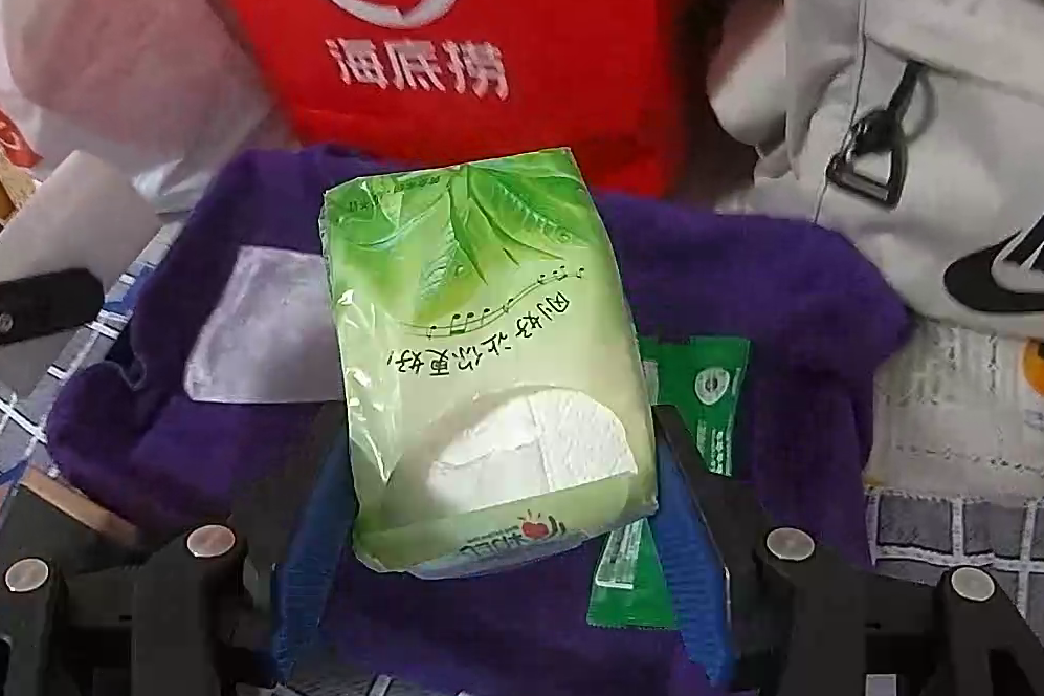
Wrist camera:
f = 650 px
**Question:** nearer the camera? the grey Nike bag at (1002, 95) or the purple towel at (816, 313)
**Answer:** the grey Nike bag

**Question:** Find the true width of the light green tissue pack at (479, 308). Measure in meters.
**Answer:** 0.052 meters

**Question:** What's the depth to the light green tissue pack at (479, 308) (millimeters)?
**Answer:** 112 millimeters

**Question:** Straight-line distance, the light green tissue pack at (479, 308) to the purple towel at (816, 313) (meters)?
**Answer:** 0.187 meters

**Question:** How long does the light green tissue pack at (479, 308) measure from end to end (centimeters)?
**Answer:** 7.5 centimeters

